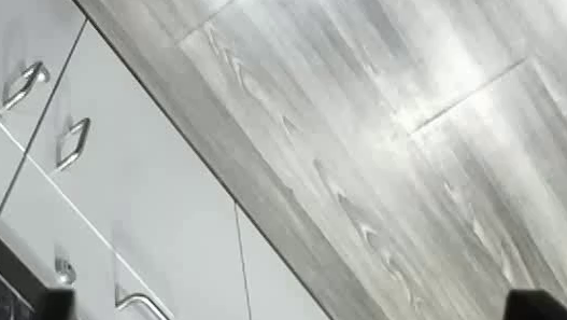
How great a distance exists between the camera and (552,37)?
1289 mm

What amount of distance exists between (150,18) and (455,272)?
0.69m

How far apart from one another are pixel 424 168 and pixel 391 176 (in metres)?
0.05

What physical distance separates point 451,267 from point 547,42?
15.81 inches

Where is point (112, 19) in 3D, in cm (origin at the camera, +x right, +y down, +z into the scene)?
(-25.2, -20.7, 115.9)

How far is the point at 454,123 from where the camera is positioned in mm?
1327

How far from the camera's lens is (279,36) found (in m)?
1.22

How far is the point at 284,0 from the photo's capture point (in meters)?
1.20

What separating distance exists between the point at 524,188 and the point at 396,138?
0.782 feet

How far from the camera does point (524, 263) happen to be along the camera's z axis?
4.778 ft

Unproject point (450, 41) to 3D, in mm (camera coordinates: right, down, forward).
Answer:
(241, -174, 1269)

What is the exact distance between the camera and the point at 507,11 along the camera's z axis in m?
1.26

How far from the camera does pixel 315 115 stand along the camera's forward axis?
1.28 meters

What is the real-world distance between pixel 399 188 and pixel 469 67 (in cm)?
21.7

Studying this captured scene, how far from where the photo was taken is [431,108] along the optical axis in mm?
1310

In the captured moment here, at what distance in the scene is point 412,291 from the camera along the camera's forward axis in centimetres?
145.1

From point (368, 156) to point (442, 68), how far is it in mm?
173

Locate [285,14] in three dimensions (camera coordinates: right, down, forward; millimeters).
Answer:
(-1, -213, 1210)
